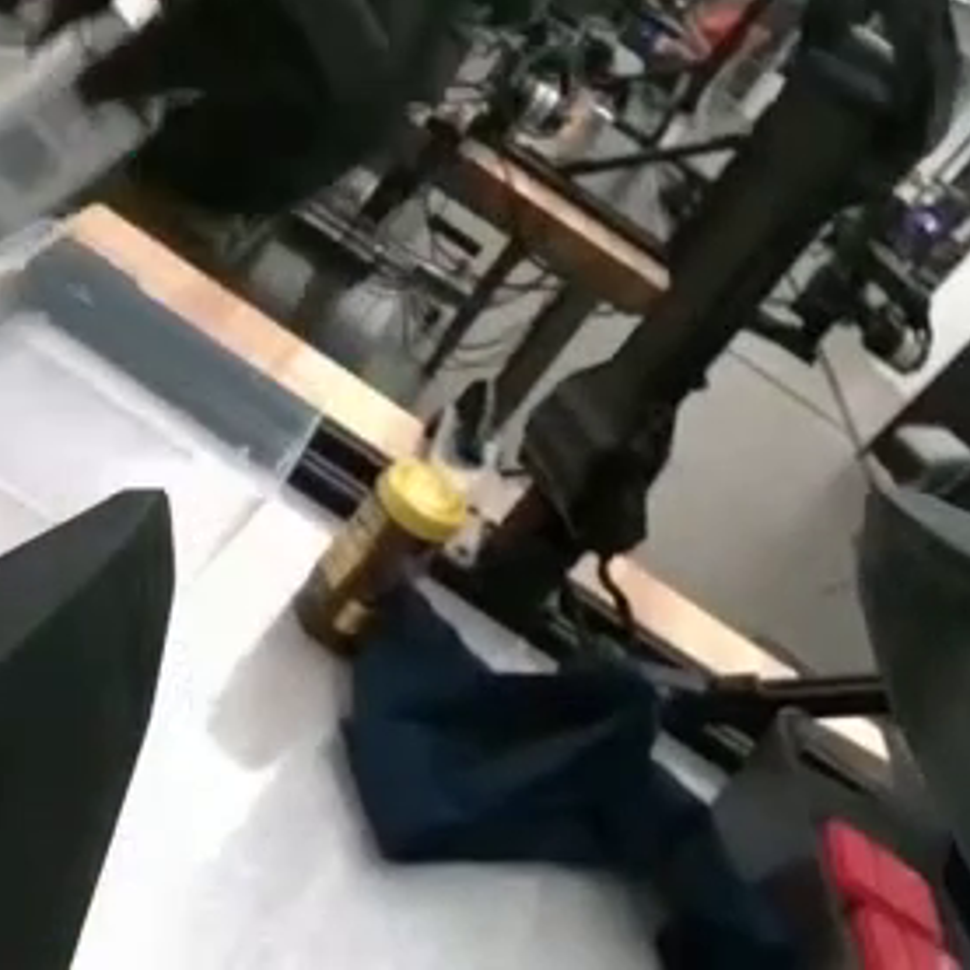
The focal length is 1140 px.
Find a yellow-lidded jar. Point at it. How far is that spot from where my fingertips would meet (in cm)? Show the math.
Where the fingertips would meet: at (529, 549), depth ≈ 11.0 cm
Yellow-lidded jar: at (411, 513), depth ≈ 58.4 cm
Forward = object depth − fingertip depth = 58.4 − 11.0 = 47.4 cm
Right of the fingertips ≈ -1.7 cm
Down from the fingertips ≈ 6.4 cm
Distance = √(forward² + right² + down²) = √(47.4² + (-1.7)² + 6.4²) = 47.9 cm
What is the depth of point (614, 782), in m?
0.59
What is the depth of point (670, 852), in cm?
58.6
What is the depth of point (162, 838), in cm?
47.0
